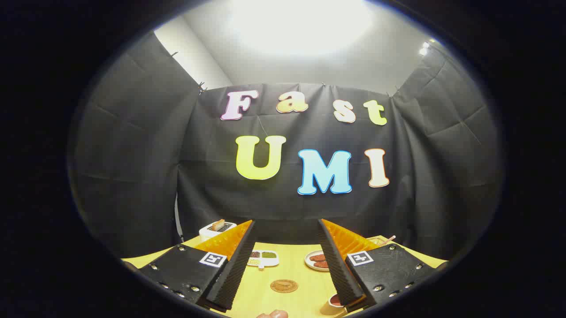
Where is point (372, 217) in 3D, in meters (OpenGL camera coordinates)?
(0.562, -0.402, -0.786)

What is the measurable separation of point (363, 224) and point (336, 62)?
95.33 inches

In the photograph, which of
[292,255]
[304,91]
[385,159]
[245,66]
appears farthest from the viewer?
[245,66]

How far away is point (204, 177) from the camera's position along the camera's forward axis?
2.705 feet

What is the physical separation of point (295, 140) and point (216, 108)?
70.9 cm

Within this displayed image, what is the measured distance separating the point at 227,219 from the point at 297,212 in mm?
430

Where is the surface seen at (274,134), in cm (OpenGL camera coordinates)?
(-8.3, 22.3, -92.4)

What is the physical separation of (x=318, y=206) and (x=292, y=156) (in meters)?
0.38

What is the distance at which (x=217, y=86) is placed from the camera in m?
1.88

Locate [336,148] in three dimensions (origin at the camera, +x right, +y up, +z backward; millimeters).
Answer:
(319, 121, -907)

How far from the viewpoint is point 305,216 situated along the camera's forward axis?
2.588 feet

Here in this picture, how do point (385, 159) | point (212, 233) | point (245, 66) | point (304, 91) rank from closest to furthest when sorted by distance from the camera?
point (212, 233) < point (385, 159) < point (304, 91) < point (245, 66)

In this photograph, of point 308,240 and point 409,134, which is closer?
point 308,240

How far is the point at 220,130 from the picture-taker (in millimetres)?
924

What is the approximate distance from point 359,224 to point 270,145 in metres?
0.82

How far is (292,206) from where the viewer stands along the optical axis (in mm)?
802

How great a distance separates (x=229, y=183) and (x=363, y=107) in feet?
4.02

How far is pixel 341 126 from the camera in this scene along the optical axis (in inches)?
37.59

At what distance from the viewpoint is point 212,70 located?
166.6 centimetres

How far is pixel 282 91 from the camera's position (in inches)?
41.84

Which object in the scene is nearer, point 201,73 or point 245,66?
point 201,73

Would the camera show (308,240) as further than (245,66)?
No

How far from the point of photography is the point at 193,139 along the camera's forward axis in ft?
2.93
